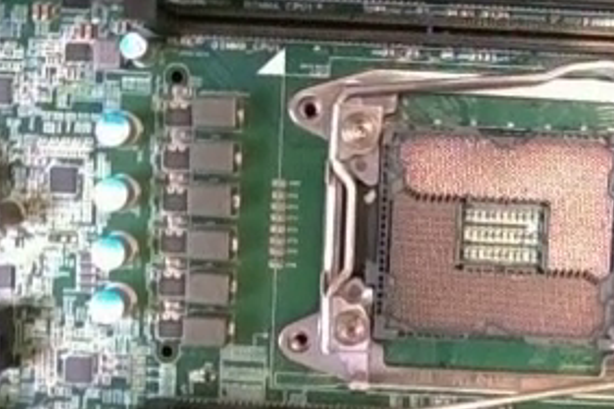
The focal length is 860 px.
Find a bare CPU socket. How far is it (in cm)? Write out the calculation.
Pixel: (488, 242)
Endpoints: (498, 336), (502, 132)
Size in the image = sqrt((502 - 498)**2 + (336 - 132)**2) = 204 px
True size ~ 4.9 cm
Distance = focal length * true size / size in the image = 860 * 4.9 / 204 = 20.7 cm
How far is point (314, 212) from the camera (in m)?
0.207
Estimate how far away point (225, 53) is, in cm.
20.6
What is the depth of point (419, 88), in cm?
20.2
